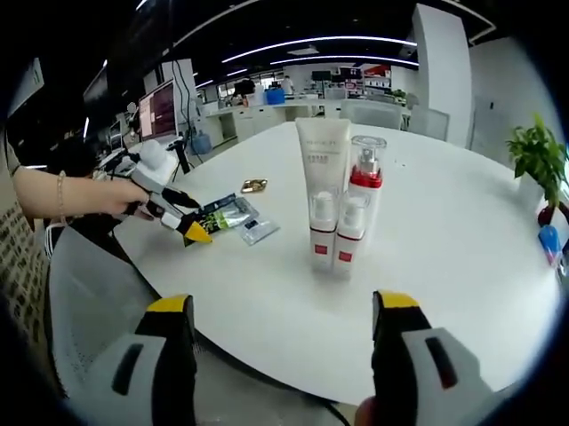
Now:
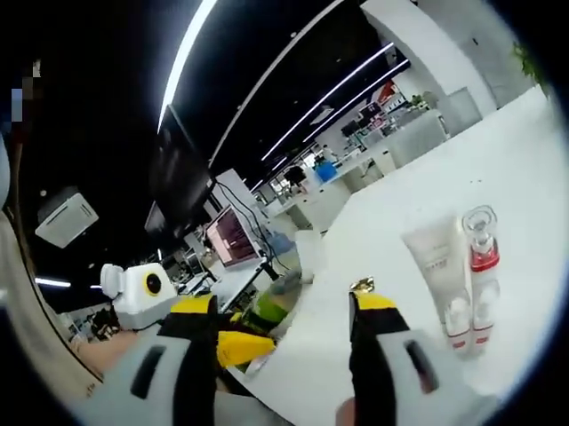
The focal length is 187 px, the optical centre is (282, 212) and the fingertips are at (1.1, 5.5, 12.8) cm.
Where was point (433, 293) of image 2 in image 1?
[308, 185]
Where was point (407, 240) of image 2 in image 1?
[299, 126]
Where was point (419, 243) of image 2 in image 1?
[308, 132]
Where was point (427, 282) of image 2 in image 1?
[305, 173]
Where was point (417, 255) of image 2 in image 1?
[304, 141]
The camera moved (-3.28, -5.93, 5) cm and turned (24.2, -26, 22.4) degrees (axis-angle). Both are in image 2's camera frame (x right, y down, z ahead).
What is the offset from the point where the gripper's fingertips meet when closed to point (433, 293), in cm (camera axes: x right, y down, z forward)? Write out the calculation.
Same point in image 1: (308, 185)
Lens distortion: too large to triangulate
Depth by eye ~ 13.9 cm
Right of the camera ~ 16.4 cm
Down from the camera ~ 8.8 cm
From the fingertips = (right, down, depth) - fingertips = (16.4, 8.8, 13.9) - (1.1, 5.5, 12.8) = (15.3, 3.3, 1.1) cm
Between the fingers? no
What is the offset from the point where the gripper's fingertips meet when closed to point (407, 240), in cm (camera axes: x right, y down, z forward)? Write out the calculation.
Same point in image 1: (299, 126)
Lens distortion: too large to triangulate
Depth by eye ~ 14.4 cm
Right of the camera ~ 11.6 cm
Down from the camera ~ 2.7 cm
From the fingertips = (right, down, depth) - fingertips = (11.6, 2.7, 14.4) - (1.1, 5.5, 12.8) = (10.5, -2.8, 1.6) cm
Between the fingers? no
